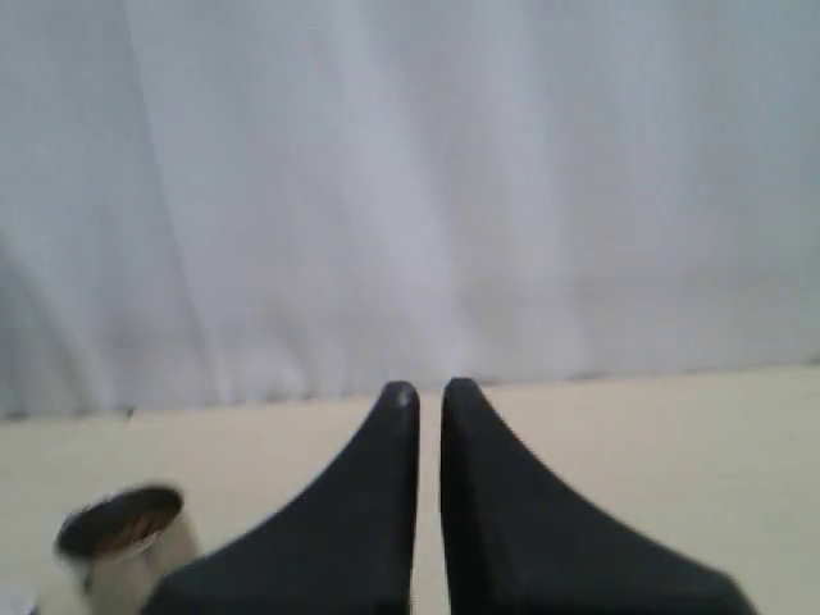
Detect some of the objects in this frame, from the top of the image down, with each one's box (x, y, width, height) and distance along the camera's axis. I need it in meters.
1. white curtain: [0, 0, 820, 414], 0.684 m
2. silver metal cup: [55, 486, 144, 129], 0.399 m

